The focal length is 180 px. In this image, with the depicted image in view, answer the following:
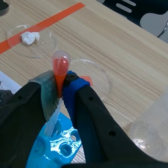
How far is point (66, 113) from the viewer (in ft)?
0.834

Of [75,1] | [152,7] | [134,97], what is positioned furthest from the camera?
[152,7]

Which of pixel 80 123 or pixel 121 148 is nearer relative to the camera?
pixel 121 148

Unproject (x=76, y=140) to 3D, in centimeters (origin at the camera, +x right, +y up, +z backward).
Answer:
(-0.7, -5.1, -16.1)

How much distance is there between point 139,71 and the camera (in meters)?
0.373

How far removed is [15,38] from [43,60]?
7.0 cm

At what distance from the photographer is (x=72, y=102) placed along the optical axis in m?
0.102

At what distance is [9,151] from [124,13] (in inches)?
46.42

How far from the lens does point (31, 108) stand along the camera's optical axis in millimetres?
87

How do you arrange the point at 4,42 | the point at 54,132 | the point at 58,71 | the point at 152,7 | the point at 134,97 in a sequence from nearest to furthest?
the point at 58,71
the point at 54,132
the point at 4,42
the point at 134,97
the point at 152,7

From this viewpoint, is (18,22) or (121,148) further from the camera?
(18,22)

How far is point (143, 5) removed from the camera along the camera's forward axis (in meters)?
1.015

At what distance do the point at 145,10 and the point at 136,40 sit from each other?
0.716 m

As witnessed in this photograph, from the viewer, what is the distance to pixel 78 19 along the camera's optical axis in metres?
0.416

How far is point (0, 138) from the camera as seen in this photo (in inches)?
2.55

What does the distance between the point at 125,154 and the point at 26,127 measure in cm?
5.0

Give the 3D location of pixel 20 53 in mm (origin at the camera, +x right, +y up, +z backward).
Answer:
(-109, 53, -292)

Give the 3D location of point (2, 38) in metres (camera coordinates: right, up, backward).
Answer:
(-0.145, 0.081, -0.299)

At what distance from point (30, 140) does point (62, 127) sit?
2.83 inches

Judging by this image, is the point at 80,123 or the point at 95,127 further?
the point at 80,123

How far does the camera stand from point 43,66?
294 millimetres

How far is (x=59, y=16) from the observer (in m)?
0.399

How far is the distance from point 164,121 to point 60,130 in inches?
5.03
